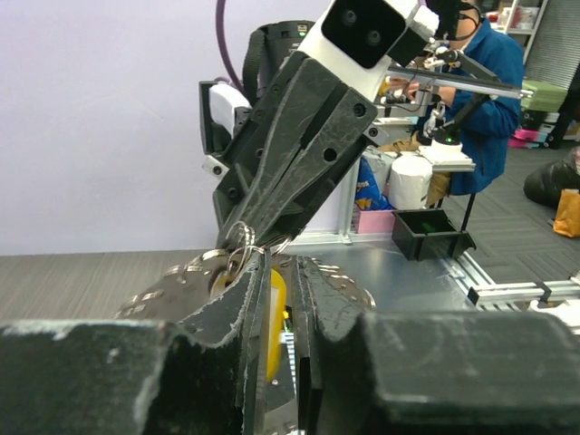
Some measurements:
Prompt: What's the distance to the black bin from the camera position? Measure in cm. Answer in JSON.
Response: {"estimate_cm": 81}

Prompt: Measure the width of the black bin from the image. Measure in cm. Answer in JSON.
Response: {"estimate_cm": 17}

